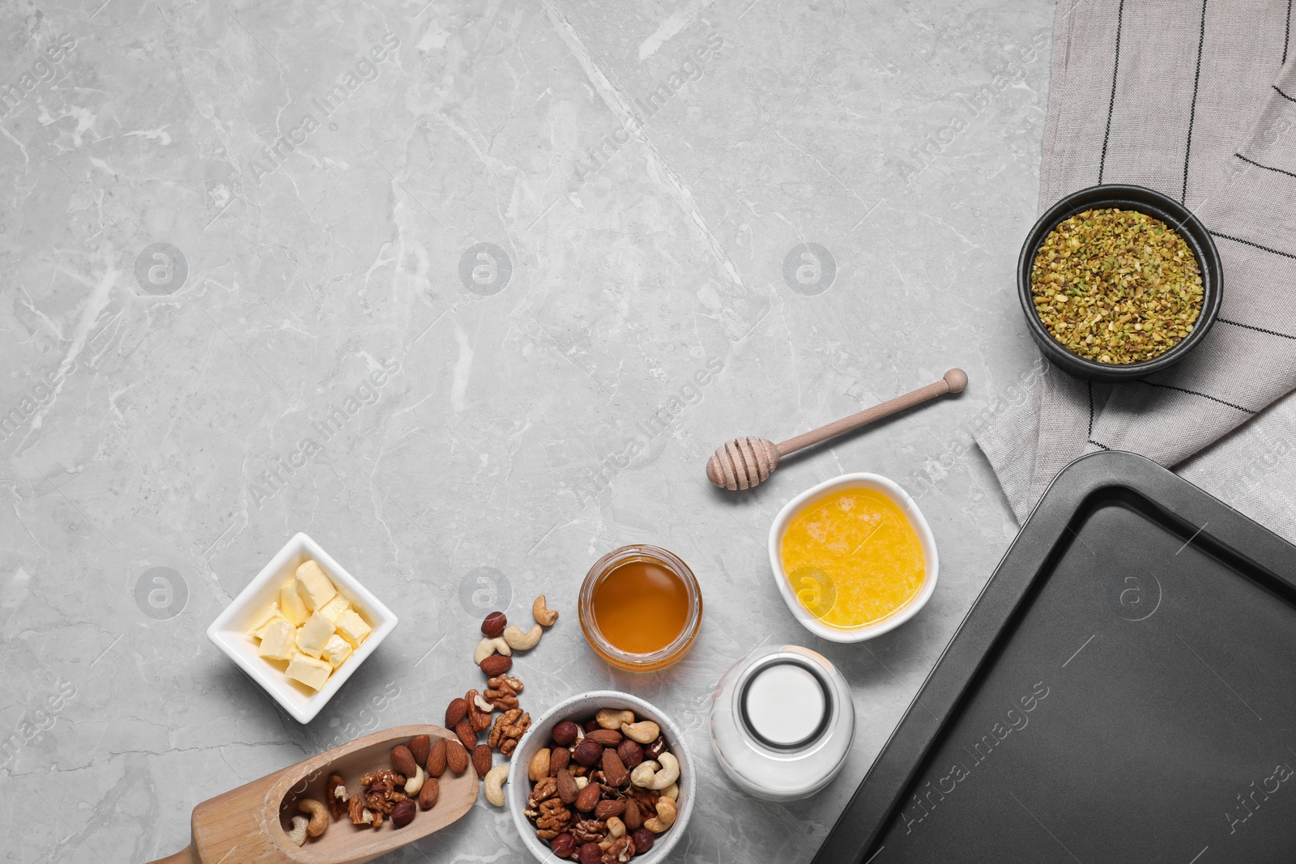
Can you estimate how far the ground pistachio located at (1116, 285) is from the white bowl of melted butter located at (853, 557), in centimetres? 21.1 centimetres.
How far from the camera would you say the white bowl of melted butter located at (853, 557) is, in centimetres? 64.9 centimetres.
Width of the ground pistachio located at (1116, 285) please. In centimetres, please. 9.6 centimetres.
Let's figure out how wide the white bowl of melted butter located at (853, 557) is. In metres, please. 0.097 metres.
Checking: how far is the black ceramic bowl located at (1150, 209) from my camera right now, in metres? 0.638 metres.
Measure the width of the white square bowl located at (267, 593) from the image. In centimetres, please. 8.0 centimetres.
